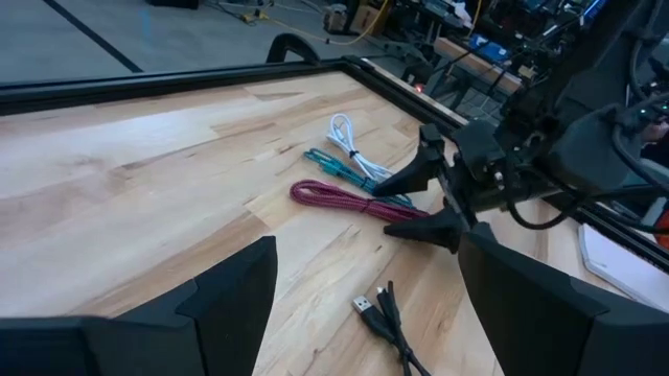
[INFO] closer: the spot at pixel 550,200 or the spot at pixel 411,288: the spot at pixel 411,288
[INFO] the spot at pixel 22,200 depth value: 23.4 centimeters
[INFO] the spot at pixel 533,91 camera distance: 53.8 centimeters
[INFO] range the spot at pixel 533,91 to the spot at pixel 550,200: 21.0 centimeters
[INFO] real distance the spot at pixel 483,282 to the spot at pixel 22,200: 29.7 centimeters
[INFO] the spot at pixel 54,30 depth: 197.5 centimeters
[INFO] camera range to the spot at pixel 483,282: 9.1 centimeters
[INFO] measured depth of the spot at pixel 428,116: 68.4 centimeters
